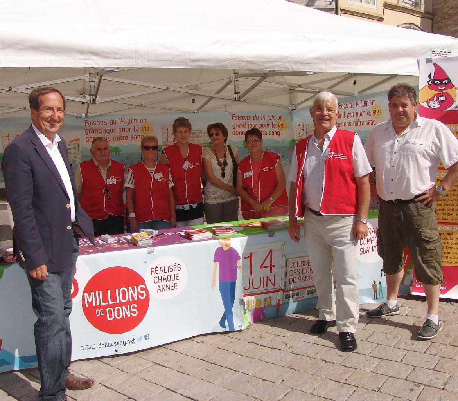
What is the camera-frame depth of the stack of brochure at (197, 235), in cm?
323.9
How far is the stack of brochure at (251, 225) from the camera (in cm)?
366.8
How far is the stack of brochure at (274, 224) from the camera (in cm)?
346.3
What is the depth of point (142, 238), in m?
3.051
